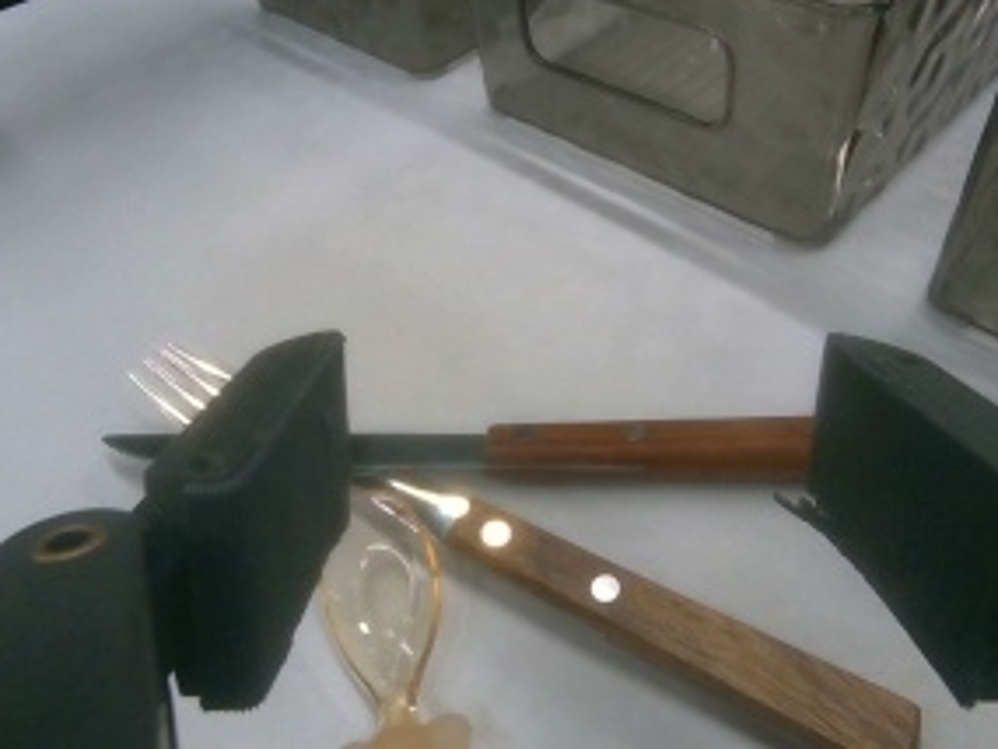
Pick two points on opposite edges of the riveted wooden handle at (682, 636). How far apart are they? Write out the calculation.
True size: about 1.4 cm
Endpoints: (668, 666), (698, 603)
Size in pixels = sqrt((698 - 668)^2 + (666 - 603)^2) = 70 px
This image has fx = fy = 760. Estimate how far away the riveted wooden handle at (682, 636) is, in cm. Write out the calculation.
Distance from the camera = focal length * true size / size in pixels = 760 * 1.4 / 70 = 15.2 cm
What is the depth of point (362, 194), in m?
0.28
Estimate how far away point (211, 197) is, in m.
0.30
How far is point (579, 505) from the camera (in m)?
0.19
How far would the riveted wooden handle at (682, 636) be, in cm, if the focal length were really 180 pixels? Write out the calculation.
Distance from the camera = focal length * true size / size in pixels = 180 * 1.4 / 70 = 3.6 cm
